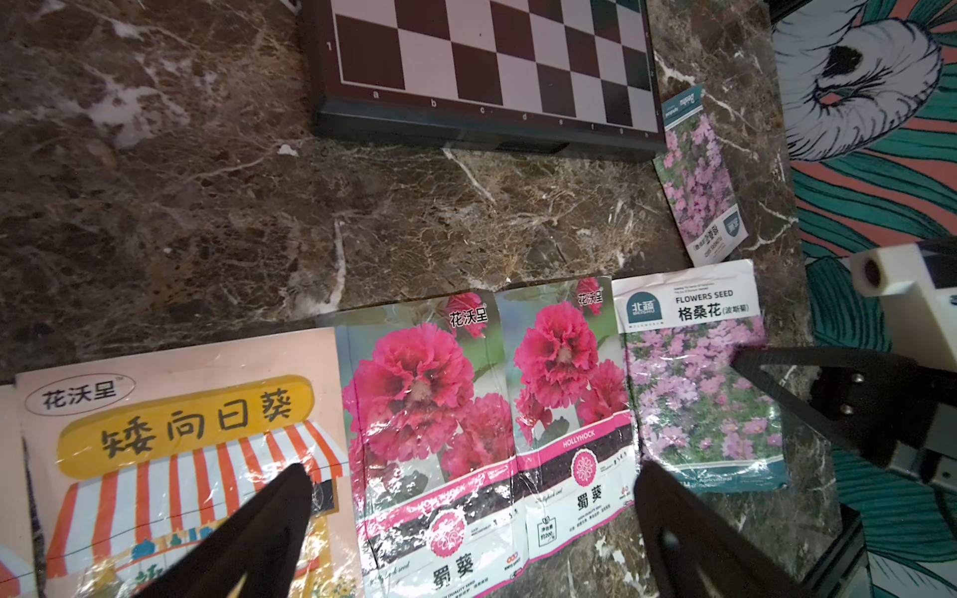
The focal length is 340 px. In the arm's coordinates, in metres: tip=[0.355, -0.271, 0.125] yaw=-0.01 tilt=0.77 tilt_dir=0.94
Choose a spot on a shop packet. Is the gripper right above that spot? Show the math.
Shop packet: pixel (180, 439)
Spot straight below the gripper: (378, 412)
Gap right in the image: about -0.085 m
Gap up in the image: about -0.003 m
Image right, in the arm's axes = (cos(yaw), sin(yaw)) = (cos(-0.01), sin(-0.01)) = (1.000, -0.010)
Image up, in the arm's axes = (-sin(yaw), cos(yaw)) = (0.010, 1.000)
Move = gap right * image right + gap up * image up = -0.085 * (1.000, -0.010) + (-0.003) * (0.010, 1.000) = (-0.085, -0.002) m
New position = tip + move = (0.355, -0.271) + (-0.085, -0.002) = (0.270, -0.273) m
Length of the move = sqrt((-0.085)^2 + (-0.002)^2) = 0.085 m
Lined up (within 0.02 m)? 0.085 >= 0.02, so no
